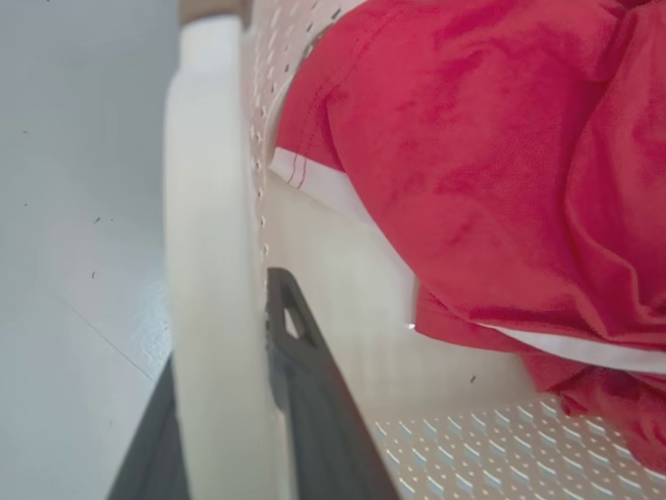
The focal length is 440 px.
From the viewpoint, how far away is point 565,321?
7.21 inches

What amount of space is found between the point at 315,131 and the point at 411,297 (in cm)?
7.9

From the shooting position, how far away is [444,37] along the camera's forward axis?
0.167m

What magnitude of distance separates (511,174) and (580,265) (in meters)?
0.044

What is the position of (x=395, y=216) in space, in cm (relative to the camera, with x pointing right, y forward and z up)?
(2.4, 17.7, 1.3)

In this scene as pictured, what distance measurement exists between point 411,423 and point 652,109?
0.485 ft

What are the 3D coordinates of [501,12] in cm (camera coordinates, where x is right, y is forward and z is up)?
(6.3, 16.9, 8.9)

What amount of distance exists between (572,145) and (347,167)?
0.086 metres

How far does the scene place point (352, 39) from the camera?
0.158 meters

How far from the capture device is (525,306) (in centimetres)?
18.1

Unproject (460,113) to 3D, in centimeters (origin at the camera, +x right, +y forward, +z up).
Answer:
(4.8, 17.2, 5.2)

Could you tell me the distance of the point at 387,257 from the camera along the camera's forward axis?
0.615ft

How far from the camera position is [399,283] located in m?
0.190

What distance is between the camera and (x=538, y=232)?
182 mm

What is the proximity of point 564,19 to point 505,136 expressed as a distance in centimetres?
4.7

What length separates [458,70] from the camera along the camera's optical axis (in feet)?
0.560

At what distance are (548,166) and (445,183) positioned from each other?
40 millimetres

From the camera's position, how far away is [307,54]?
0.159 metres
